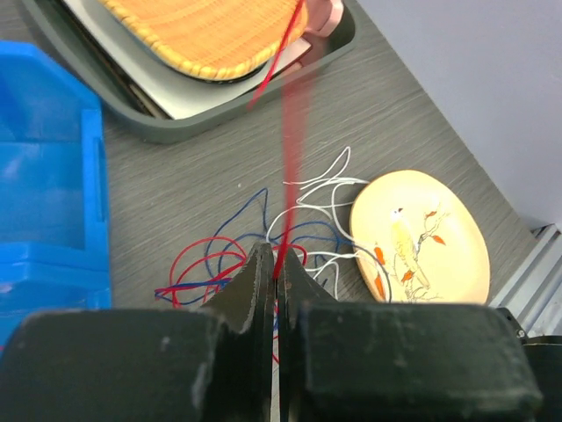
What is the depth value of the point at <263, 86>? In centimetres, please. -> 35.4
is the camera less than 17 cm away from the point at <169, 294>
Reply YES or NO. -> NO
For this image, determine the depth of the point at <125, 69>. In centimetres, please. -> 34.1
1.4 cm: is the point at <478, 346> farther than that from the camera? Reply YES or NO. -> YES
Guess how far the point at <428, 203> is from the lens. In centimetres, please. -> 44.9
Is the distance from the camera to the point at <424, 243> greater than the distance to the point at <39, 95>? Reply YES or NO. -> YES
